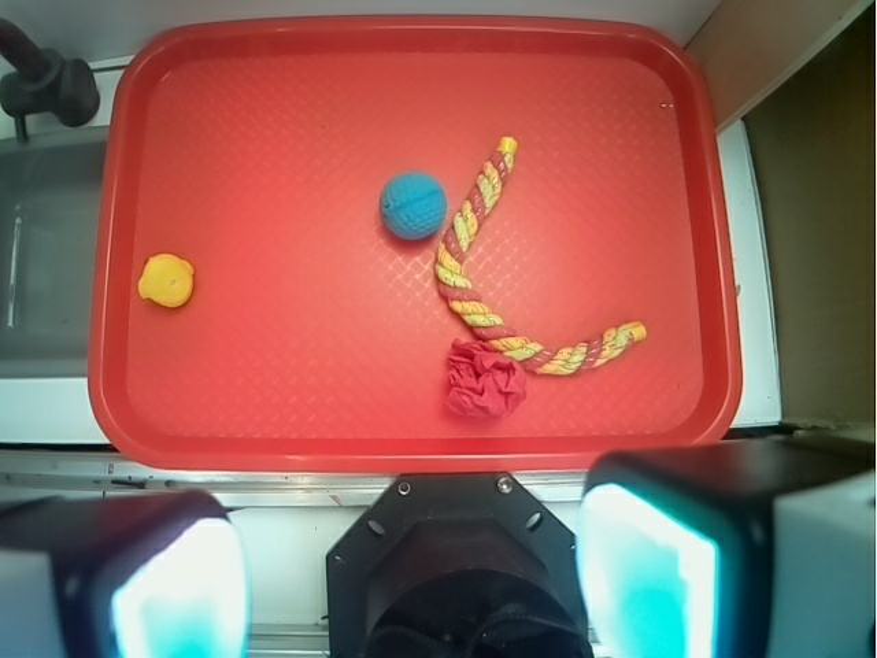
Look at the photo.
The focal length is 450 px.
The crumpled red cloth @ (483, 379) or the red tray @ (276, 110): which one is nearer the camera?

The crumpled red cloth

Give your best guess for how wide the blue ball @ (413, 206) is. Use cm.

3.9 centimetres

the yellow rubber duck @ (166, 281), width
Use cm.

3.0 centimetres

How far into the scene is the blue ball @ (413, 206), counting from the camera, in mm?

257 millimetres

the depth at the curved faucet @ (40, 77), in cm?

25.8 centimetres

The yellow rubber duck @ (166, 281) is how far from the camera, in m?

0.268 metres

